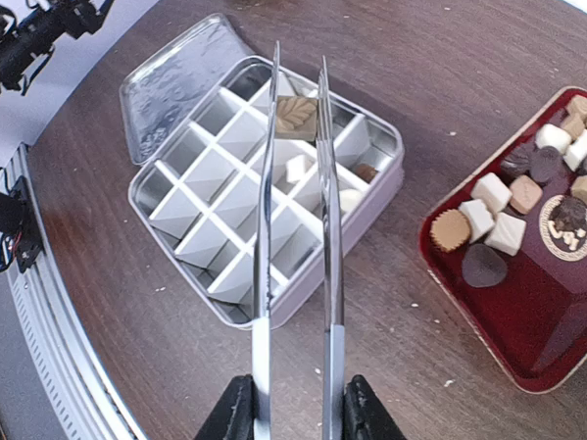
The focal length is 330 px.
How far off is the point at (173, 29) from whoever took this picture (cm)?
The camera is 45.1 cm from the point at (173, 29).
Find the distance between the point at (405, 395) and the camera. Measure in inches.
The camera is 8.5 in from the point at (405, 395).
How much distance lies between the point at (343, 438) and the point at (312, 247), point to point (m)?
Close to 0.197 m.
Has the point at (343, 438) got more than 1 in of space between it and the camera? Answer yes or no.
yes
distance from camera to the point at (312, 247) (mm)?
I'd estimate 270 mm.
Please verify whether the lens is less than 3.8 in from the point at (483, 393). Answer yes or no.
no
